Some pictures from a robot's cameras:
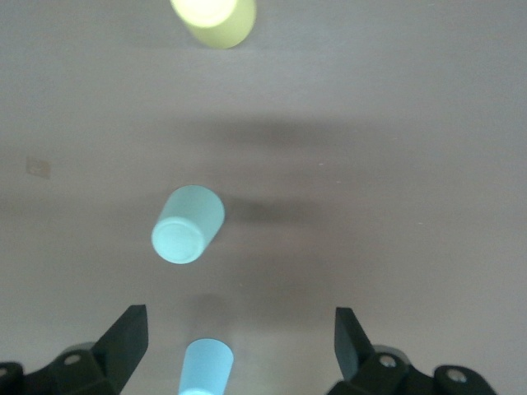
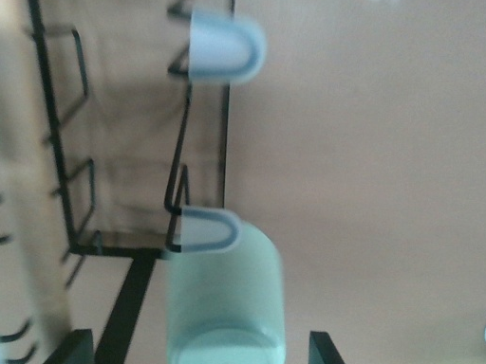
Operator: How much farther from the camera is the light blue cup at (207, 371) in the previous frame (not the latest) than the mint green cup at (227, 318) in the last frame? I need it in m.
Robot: 0.237m
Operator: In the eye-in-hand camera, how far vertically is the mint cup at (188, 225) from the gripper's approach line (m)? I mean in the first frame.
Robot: 0.014m up
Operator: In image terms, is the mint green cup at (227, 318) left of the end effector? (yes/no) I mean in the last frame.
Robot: no
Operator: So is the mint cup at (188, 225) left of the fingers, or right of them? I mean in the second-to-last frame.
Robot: left
